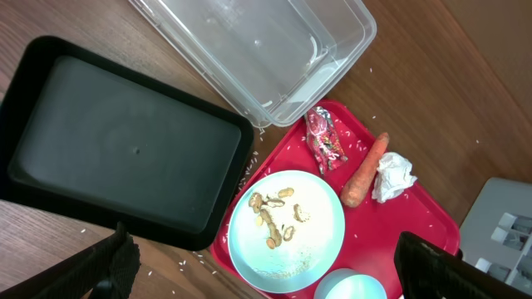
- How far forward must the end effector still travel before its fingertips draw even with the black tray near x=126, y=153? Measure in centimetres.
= 24.1
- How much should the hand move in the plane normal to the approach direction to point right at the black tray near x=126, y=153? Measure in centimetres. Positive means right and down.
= (-18.2, 8.6)
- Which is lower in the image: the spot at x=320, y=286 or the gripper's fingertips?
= the spot at x=320, y=286
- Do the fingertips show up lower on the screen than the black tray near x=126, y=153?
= yes
